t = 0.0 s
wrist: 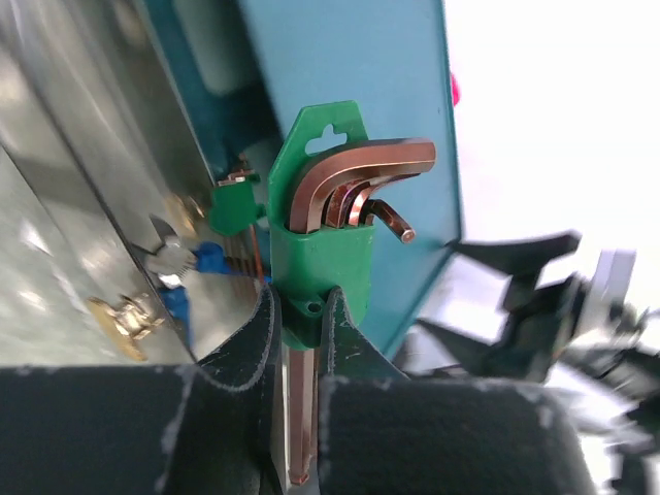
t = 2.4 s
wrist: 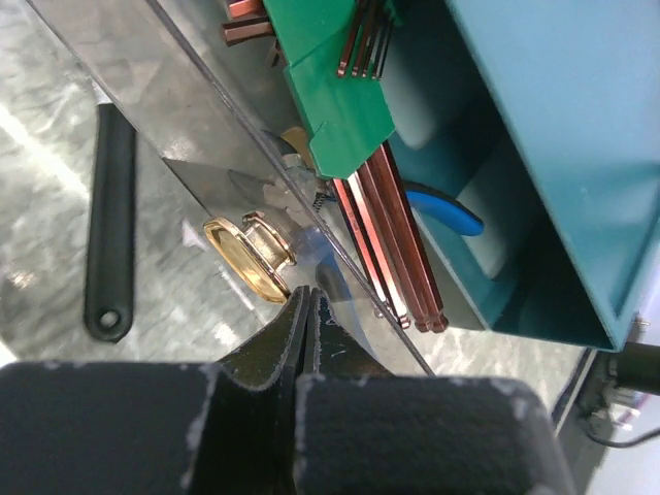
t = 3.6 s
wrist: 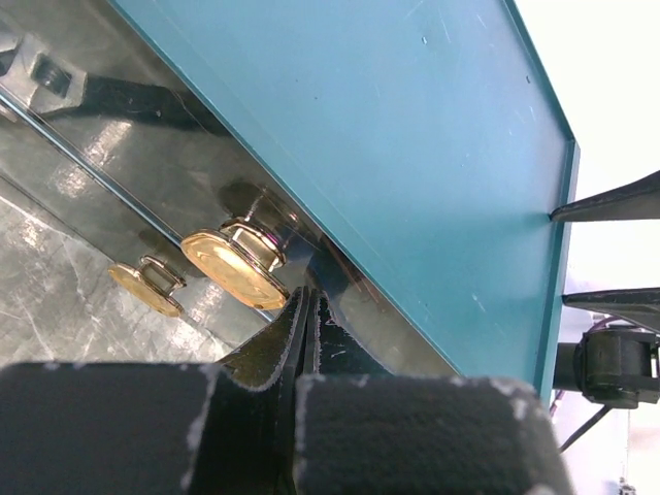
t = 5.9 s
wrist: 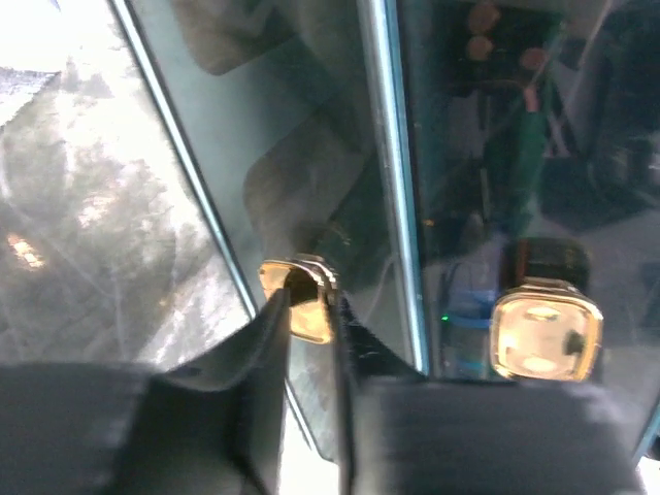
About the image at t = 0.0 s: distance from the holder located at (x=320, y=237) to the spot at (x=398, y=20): 9.5 inches
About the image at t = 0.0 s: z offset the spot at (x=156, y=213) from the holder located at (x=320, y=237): 8.2 inches
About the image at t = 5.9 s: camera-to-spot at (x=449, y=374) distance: 6.2 inches
